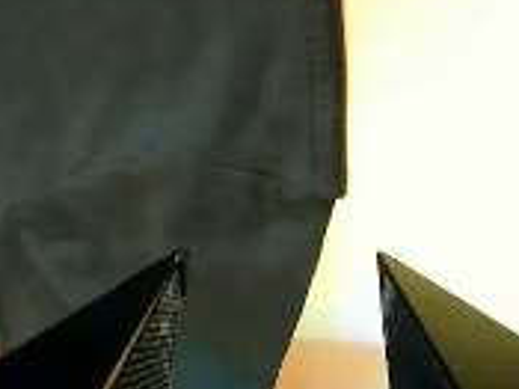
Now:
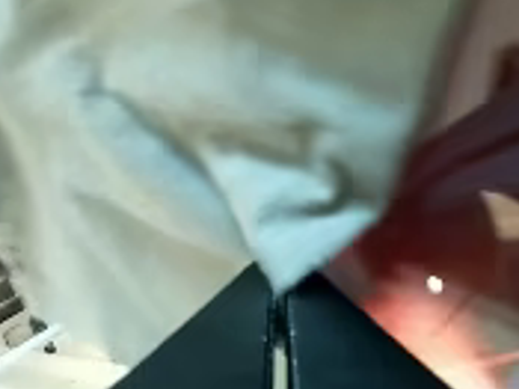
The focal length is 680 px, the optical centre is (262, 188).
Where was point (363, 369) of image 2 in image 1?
on the gripper
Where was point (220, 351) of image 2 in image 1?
on the gripper
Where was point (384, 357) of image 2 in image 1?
on the gripper
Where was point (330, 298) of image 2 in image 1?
on the gripper
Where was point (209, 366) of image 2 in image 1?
on the gripper
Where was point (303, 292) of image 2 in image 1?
on the gripper
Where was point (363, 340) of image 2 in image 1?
on the gripper
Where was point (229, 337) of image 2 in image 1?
on the gripper
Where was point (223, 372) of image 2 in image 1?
on the gripper
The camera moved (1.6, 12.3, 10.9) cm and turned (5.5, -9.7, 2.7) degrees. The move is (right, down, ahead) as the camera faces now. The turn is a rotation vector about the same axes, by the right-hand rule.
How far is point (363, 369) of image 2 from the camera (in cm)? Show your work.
In image 1: it moves with the camera, so can't triangulate
Depth ≈ 10.7 cm
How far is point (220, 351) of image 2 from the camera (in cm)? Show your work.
In image 1: it moves with the camera, so can't triangulate
Depth ≈ 11.2 cm
